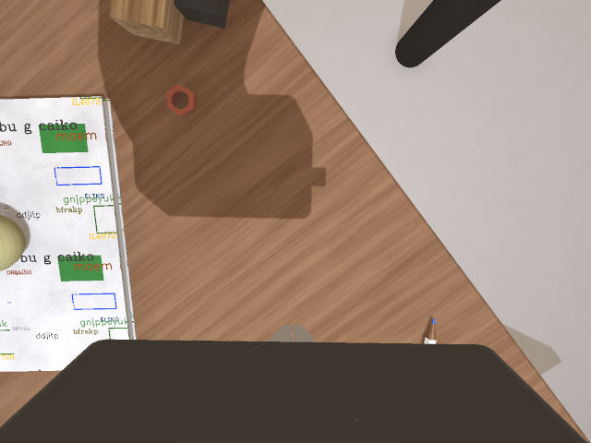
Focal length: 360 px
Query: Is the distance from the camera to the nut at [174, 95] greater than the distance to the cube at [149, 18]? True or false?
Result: true
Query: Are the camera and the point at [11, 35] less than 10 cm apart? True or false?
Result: false
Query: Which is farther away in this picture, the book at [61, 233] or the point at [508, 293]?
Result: Seen from the camera, of the book at [61, 233] and the point at [508, 293] the further one is the point at [508, 293].
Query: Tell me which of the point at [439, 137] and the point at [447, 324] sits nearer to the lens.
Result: Between the point at [439, 137] and the point at [447, 324], the one closer to the camera is the point at [447, 324].
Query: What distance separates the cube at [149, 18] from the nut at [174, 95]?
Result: The distance separating the cube at [149, 18] and the nut at [174, 95] is roughly 5.1 cm.
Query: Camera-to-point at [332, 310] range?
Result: The point at [332, 310] has a depth from the camera of 29.9 cm.
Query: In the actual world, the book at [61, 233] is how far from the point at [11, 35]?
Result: As the crow flies, the book at [61, 233] to the point at [11, 35] is 14.9 cm.
